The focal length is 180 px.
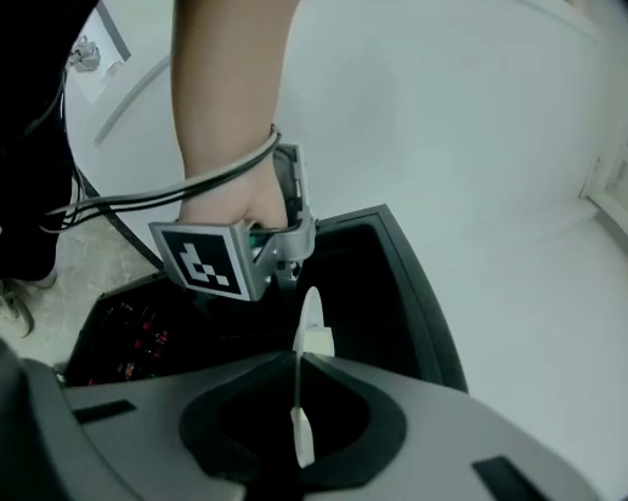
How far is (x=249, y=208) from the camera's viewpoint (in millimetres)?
115

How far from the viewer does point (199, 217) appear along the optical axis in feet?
0.33

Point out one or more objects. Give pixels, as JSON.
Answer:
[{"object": "plate", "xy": [311, 322]}, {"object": "shoe", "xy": [7, 303]}]

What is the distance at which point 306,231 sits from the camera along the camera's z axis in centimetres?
14.4

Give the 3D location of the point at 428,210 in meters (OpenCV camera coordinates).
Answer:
(0.392, -0.142, 0.576)

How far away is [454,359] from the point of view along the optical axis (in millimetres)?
104

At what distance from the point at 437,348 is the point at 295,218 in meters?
0.15

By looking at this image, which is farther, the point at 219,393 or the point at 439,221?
the point at 439,221

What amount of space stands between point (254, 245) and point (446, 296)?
65.6 cm

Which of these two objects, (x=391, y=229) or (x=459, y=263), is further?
(x=459, y=263)

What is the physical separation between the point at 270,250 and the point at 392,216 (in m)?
0.17

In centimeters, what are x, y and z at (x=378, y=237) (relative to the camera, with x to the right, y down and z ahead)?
(7.7, -1.7, 21.6)

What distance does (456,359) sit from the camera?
4.08 inches

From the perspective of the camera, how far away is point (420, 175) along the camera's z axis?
1.686ft

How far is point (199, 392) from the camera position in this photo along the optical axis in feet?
0.16

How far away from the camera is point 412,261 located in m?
0.18

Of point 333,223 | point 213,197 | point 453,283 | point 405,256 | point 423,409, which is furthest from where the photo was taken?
point 453,283

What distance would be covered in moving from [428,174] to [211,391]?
67.1cm
